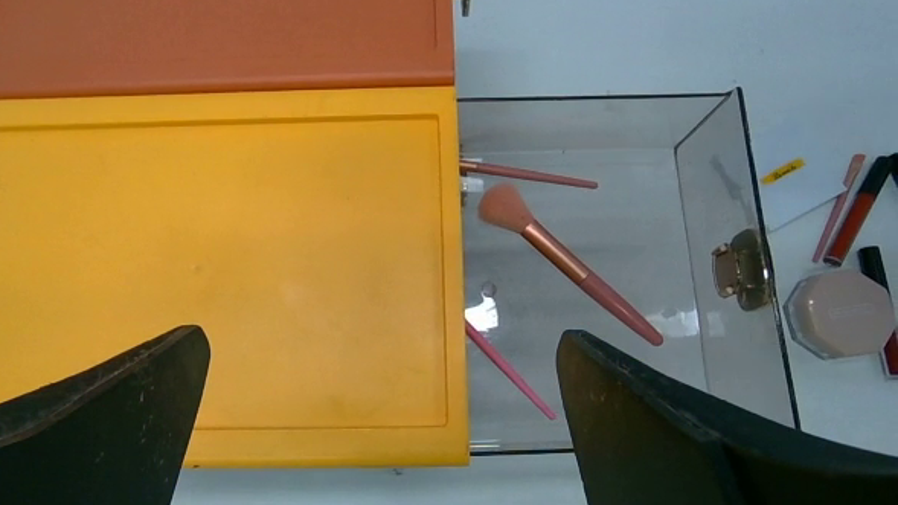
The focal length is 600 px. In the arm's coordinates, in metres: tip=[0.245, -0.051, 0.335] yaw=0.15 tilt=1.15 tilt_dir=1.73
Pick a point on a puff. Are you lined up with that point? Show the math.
Puff: pixel (837, 315)
Going straight down, the gripper lands at: (394, 373)
Offset right in the picture ~ 0.321 m
Offset up in the picture ~ 0.061 m
Picture right, in the arm's axes = (cos(yaw), sin(yaw)) = (cos(0.15), sin(0.15)) = (0.989, 0.149)
Picture up, in the arm's axes = (-sin(yaw), cos(yaw)) = (-0.149, 0.989)
Move = offset right * picture right + offset up * picture up = 0.321 * (0.989, 0.149) + 0.061 * (-0.149, 0.989) = (0.308, 0.108) m
New position = tip + move = (0.245, -0.051) + (0.308, 0.108) = (0.553, 0.057) m
Distance to move = sqrt(0.308**2 + 0.108**2) = 0.326 m
Lined up (within 0.02 m)? 0.326 >= 0.02, so no
